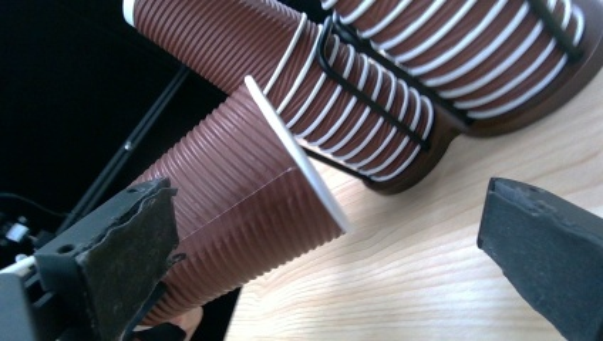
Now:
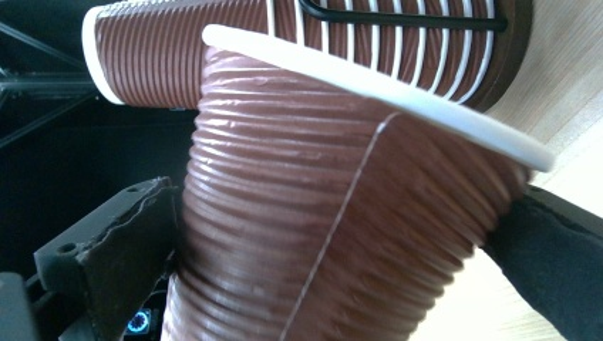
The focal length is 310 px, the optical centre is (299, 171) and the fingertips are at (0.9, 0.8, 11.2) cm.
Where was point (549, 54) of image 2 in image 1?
[440, 181]
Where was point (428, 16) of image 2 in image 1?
[389, 114]
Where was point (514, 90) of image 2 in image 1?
[412, 191]
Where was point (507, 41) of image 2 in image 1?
[424, 158]
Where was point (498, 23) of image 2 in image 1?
[425, 145]
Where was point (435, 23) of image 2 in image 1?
[391, 120]
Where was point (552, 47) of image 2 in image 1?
[443, 178]
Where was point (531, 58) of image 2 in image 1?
[430, 178]
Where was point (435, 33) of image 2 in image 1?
[388, 125]
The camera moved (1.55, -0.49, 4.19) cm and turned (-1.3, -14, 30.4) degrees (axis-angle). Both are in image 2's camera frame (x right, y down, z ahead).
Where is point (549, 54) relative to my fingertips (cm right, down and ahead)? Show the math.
In image 1: (440, 181)
Lens distortion: small
With the camera's turn undone = (440, 181) rotated by (1.3, 14, -30.4) degrees = (522, 69)
Shift in x = 522 - 549 = -27 px
Pixels from centre = 522 - 299 = 223 px
Depth = (focal length · move right - pixels from centre · move ahead) / shift = (310 · 1.55 - 223 · 4.19) / (-27) = (480.5 - 934.37) / (-27) = -453.87 / (-27) = 16.8 cm
Right of the camera ≈ 13.7 cm
Down from the camera ≈ -6.4 cm
From the fingertips = (right, down, depth) - fingertips = (13.7, -6.4, 16.8) - (0.9, 0.8, 11.2) = (12.8, -7.2, 5.6) cm
Between the fingers? no
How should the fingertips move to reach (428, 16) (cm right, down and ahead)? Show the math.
In image 1: (389, 114)
Lens distortion: small, but the parallax is too slight for a reliable depth
Depth ≈ 16.8 cm
Right of the camera = (x - centre x) · depth / focal length = (428 - 299) · 16.8 / 310 = 7.0 cm
Down from the camera = (y - centre y) · depth / focal length = (16 - 171) · 16.8 / 310 = -8.4 cm
From the fingertips = (right, down, depth) - fingertips = (7.0, -8.4, 16.8) - (0.9, 0.8, 11.2) = (6.1, -9.2, 5.6) cm
Between the fingers? no
